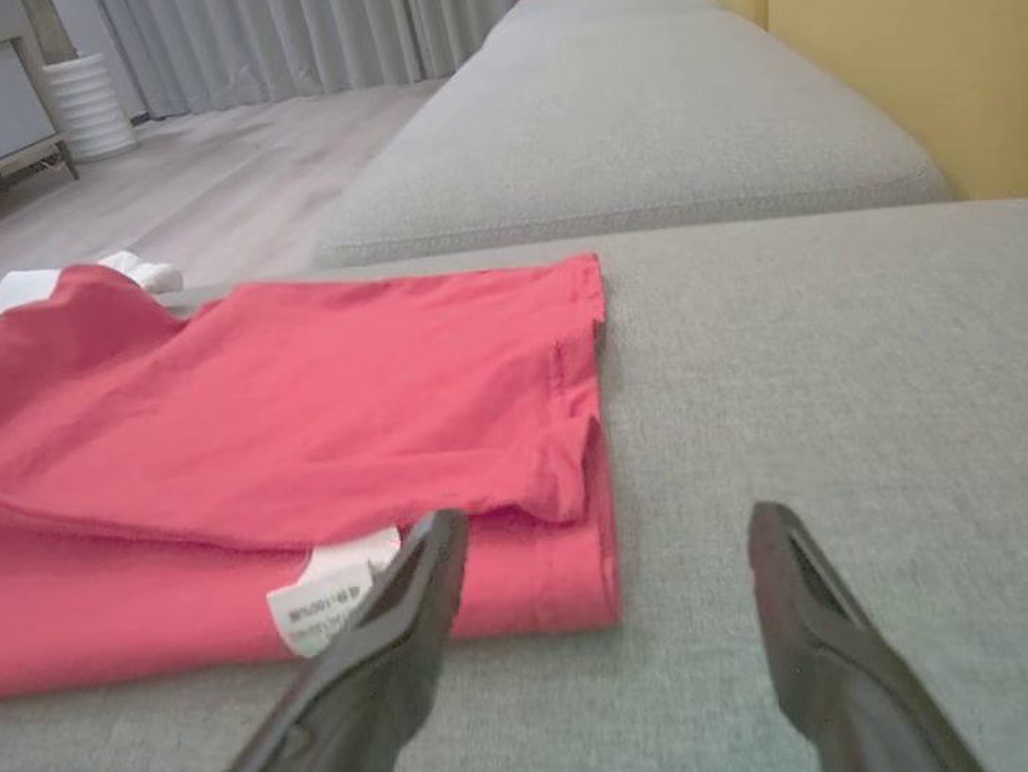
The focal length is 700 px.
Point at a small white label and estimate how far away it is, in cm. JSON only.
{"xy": [307, 605], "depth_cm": 16.8}
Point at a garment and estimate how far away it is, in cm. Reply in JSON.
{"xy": [104, 520], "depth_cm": 20.4}
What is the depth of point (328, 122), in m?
2.79
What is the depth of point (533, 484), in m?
0.18
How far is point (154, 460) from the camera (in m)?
0.24
